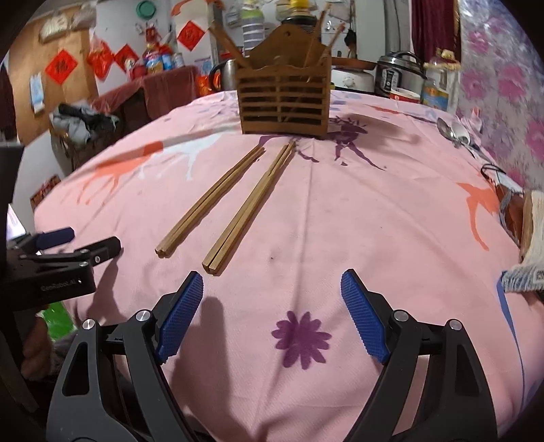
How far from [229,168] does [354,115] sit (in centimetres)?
32.0

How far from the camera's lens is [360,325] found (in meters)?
0.084

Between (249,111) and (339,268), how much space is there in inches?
11.38

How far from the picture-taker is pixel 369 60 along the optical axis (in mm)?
1567

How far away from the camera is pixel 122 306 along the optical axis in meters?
0.111

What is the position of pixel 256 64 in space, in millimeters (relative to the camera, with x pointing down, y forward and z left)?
(-268, 295, 28)

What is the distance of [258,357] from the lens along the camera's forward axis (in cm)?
9.1

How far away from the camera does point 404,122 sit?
15.27 inches

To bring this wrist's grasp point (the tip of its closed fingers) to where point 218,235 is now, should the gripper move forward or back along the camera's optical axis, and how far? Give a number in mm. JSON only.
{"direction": "forward", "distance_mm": 35}

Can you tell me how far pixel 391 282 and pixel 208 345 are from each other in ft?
0.393

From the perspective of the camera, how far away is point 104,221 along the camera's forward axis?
0.612 ft

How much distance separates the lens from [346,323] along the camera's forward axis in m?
0.103

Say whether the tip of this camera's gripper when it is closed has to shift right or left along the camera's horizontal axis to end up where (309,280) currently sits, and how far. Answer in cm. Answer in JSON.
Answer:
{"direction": "right", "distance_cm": 2.3}

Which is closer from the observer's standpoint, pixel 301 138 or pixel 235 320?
pixel 235 320

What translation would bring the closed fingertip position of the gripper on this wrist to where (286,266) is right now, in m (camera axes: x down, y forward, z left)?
(-0.004, 0.009, -0.009)

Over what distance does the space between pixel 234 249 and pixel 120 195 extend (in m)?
0.198

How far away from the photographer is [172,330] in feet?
0.233

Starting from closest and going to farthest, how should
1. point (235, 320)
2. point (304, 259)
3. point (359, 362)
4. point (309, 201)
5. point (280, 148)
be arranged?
point (359, 362), point (235, 320), point (304, 259), point (309, 201), point (280, 148)

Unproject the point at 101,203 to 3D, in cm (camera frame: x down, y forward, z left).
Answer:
(-1.9, 21.6, 23.4)

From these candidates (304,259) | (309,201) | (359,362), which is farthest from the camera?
(309,201)

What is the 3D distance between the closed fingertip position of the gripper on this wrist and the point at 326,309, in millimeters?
40

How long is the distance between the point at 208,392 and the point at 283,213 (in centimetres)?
14.6

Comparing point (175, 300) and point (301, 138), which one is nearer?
point (175, 300)

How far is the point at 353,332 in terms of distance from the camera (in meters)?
0.098

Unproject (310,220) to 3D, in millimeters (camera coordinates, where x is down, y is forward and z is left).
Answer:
(2, 170, -31)

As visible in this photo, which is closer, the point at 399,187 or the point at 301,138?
the point at 399,187

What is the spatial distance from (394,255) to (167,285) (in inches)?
6.52
